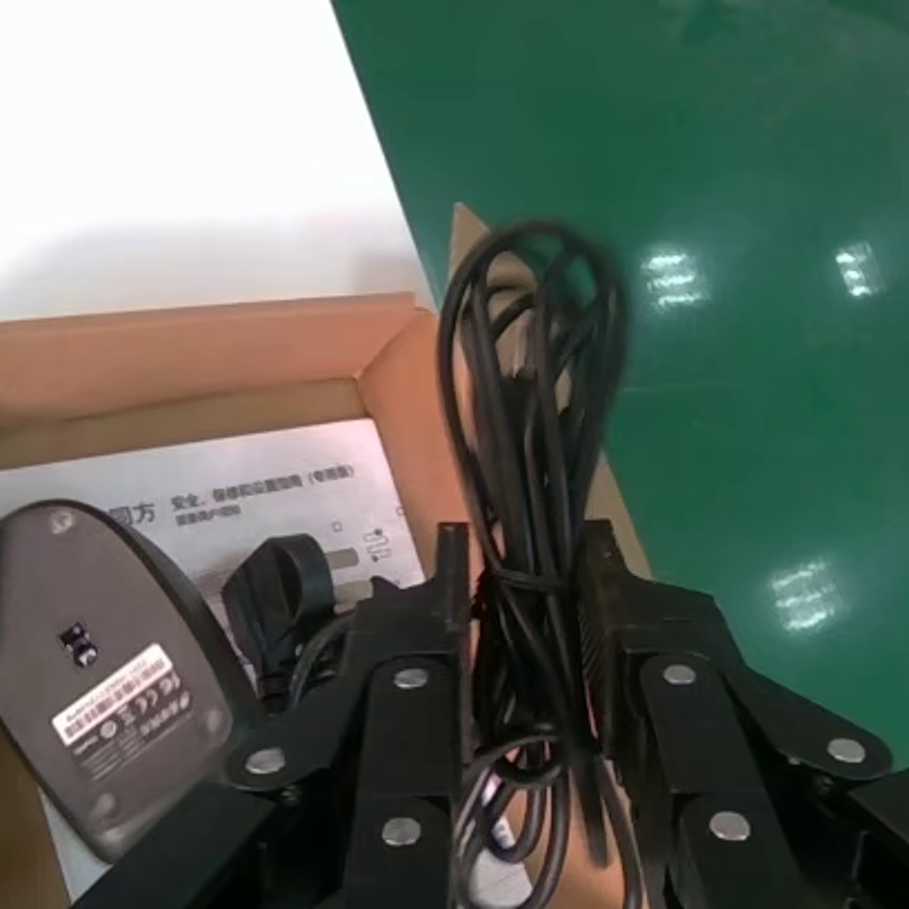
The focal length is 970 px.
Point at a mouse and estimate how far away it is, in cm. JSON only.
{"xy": [94, 670], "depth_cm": 26.3}
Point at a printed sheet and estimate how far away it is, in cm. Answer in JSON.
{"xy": [185, 494], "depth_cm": 32.1}
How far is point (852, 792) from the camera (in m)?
0.10
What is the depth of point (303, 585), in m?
0.31
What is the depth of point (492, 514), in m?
0.15
